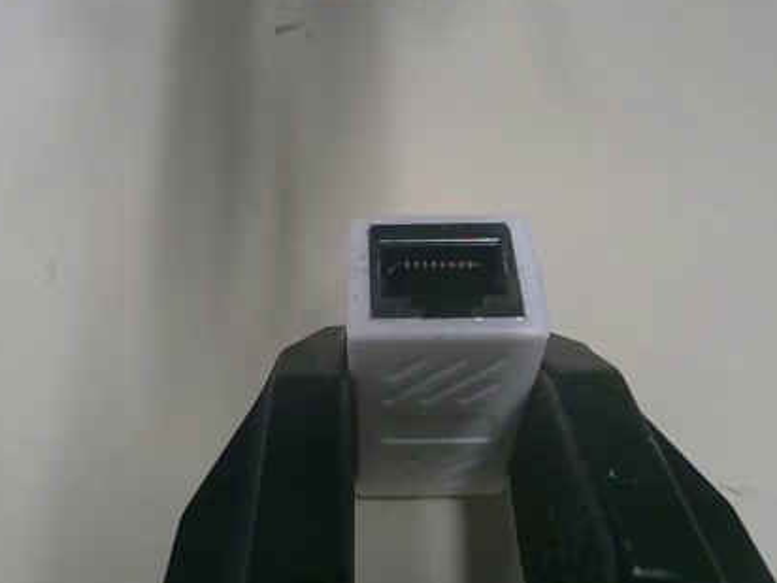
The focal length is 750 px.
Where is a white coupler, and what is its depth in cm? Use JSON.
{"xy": [442, 366], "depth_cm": 7.9}
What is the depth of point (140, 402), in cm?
10.5
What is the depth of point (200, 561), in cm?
6.2
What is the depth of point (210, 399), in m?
0.105
